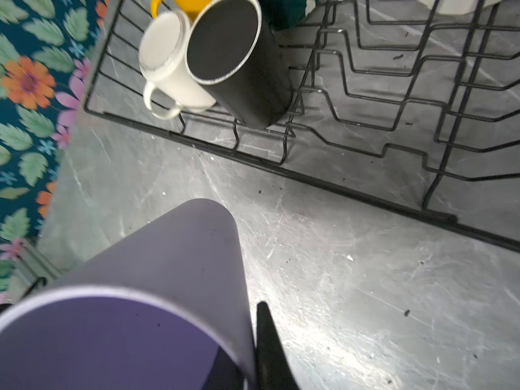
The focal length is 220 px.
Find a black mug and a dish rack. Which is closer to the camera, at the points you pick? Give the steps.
Black mug: pixel (233, 58), depth ≈ 17.9 cm
Dish rack: pixel (419, 137), depth ≈ 21.6 cm
Compare the depths: 17.9 < 21.6
Answer: black mug
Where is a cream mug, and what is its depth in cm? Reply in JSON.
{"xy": [166, 37], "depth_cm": 24.8}
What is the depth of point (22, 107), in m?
0.515
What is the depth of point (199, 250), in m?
0.091
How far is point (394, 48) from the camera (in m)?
0.234
